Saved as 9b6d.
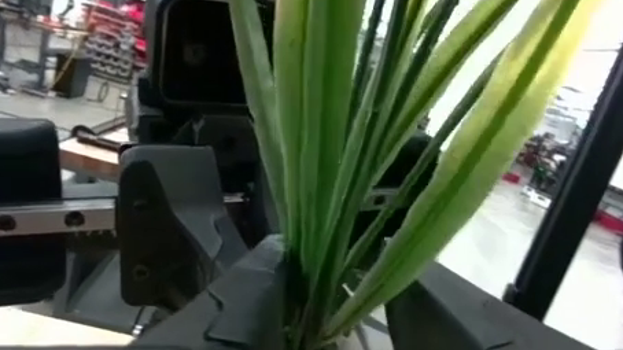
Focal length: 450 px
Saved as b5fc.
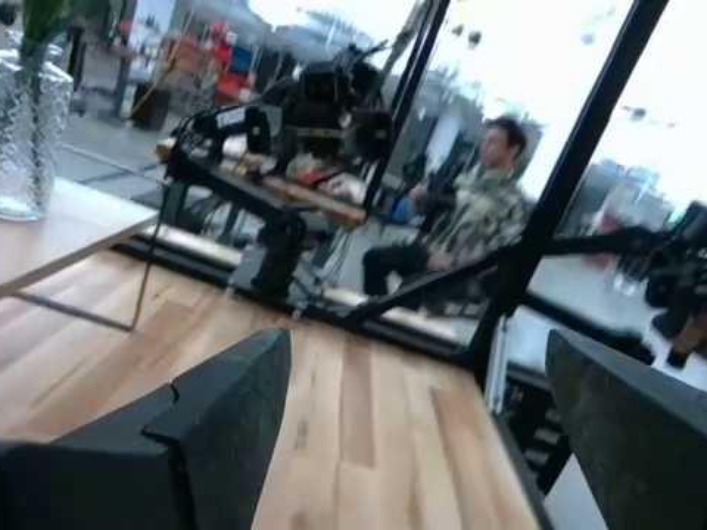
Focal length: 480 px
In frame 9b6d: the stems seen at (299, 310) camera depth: 0.10m.
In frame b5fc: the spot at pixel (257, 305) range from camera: 0.76m.
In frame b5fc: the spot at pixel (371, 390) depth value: 0.63m.
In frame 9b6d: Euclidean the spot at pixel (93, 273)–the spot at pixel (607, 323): 3.70m.
